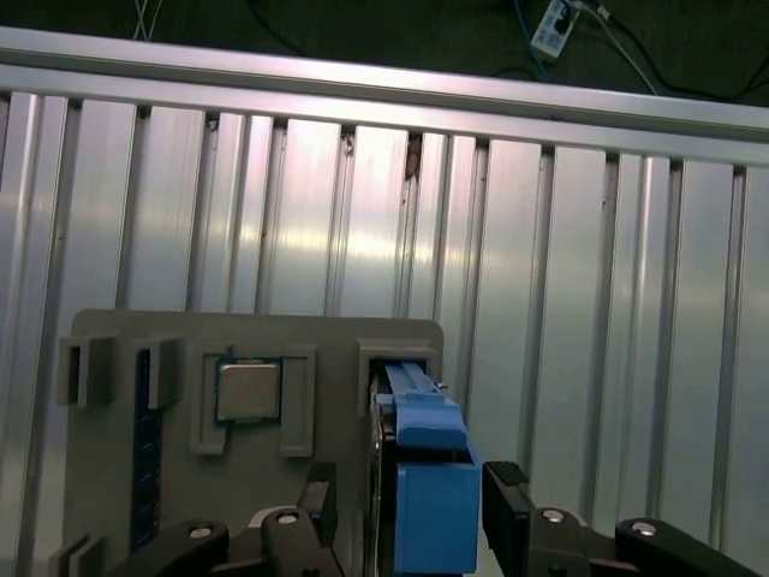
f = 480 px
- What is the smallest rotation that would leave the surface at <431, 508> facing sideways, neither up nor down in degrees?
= 88
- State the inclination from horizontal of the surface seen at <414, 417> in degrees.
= 69
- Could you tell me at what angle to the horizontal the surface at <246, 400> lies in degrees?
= 12
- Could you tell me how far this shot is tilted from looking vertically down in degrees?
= 3
